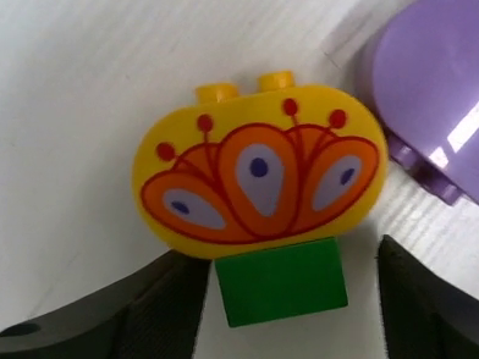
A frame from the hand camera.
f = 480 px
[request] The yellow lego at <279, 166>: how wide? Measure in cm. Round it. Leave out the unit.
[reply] 4
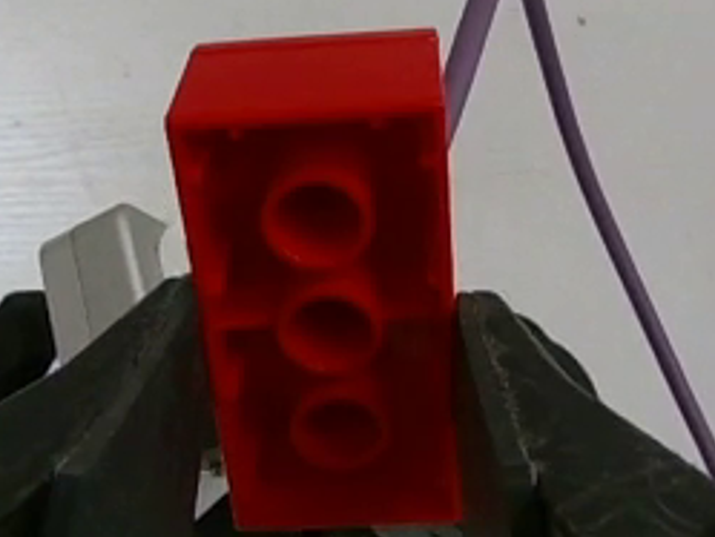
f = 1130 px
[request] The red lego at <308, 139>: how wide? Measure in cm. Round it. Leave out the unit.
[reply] 3
